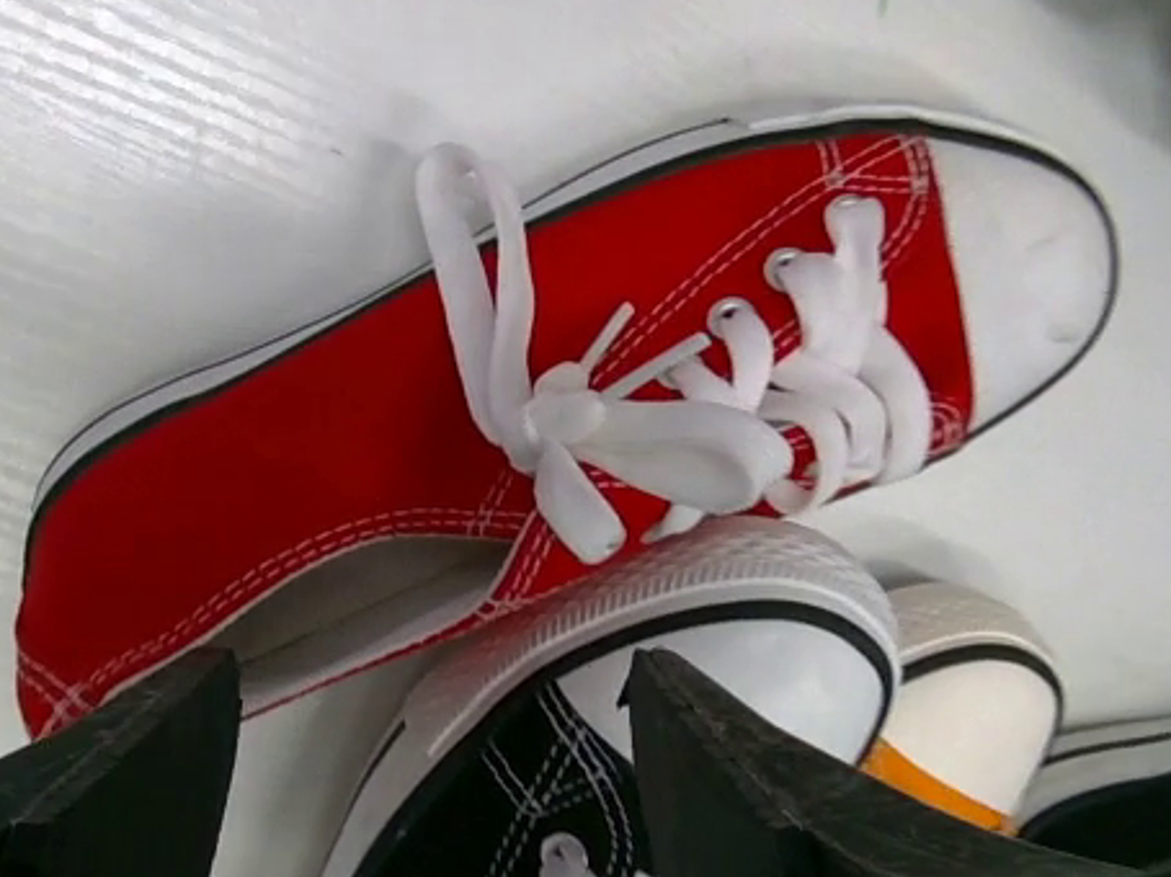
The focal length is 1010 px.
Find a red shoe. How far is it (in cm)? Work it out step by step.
Location: (857, 285)
Opposite edges: (29, 545), (1069, 168)
Span in pixels = sqrt((1069 - 29)**2 + (545 - 168)**2) = 1106 px
Actual span ~ 22.9 cm
Distance = focal length * actual span / span in pixels = 1010 * 22.9 / 1106 = 20.9 cm
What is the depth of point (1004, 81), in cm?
24.6
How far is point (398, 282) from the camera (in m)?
0.223
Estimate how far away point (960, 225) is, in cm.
21.0
